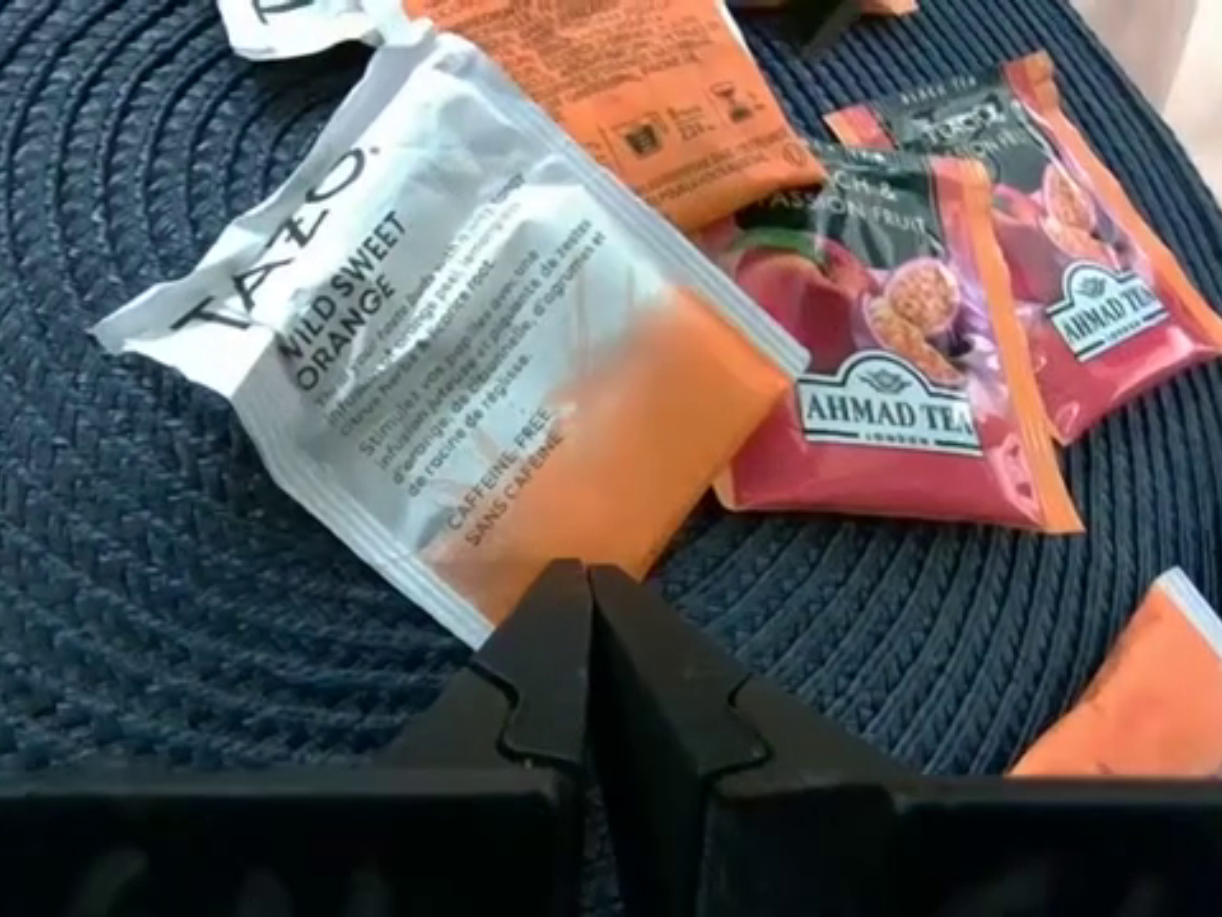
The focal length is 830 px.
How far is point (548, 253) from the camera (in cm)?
11.2
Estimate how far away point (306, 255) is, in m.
0.11
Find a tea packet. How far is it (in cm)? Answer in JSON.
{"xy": [495, 368], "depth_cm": 11.0}
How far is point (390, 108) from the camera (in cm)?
11.3
